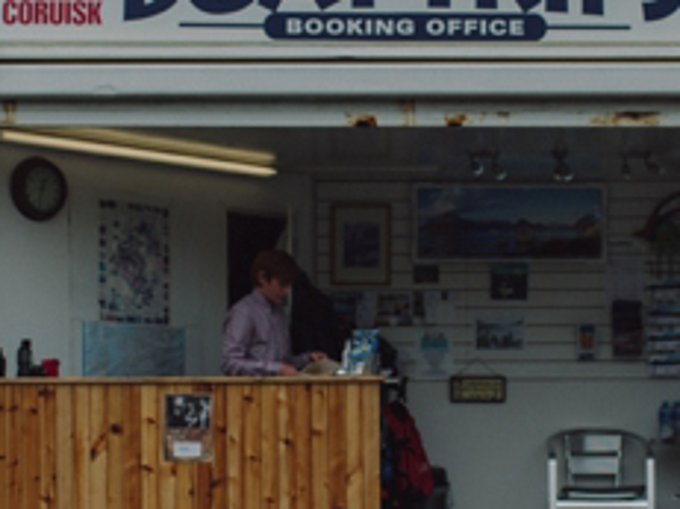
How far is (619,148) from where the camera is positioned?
30.9 feet

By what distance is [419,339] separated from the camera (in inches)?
405

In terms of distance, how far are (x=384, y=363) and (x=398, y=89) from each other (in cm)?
275

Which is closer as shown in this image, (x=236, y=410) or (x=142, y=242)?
(x=236, y=410)

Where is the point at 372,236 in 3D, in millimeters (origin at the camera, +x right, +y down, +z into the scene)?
(200, -109, 10319)

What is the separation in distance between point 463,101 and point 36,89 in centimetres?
197

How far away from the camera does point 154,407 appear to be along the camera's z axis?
8012mm

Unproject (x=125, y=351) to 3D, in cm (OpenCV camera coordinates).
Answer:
(-119, 54, 942)

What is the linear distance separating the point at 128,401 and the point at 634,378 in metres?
3.49

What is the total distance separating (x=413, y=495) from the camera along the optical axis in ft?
31.1

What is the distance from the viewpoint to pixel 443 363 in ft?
33.6

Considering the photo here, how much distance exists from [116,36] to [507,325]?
11.2 feet

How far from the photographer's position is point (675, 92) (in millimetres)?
7690

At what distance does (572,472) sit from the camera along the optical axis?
985 cm

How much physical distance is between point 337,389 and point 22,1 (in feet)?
7.73

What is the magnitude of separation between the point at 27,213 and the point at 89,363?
0.93 meters

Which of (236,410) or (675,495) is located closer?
(236,410)

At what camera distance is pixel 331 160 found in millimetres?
9927

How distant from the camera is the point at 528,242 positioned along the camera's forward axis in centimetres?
1027

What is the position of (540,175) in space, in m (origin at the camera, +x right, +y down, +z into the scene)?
(1.21, -0.48, 10.14)
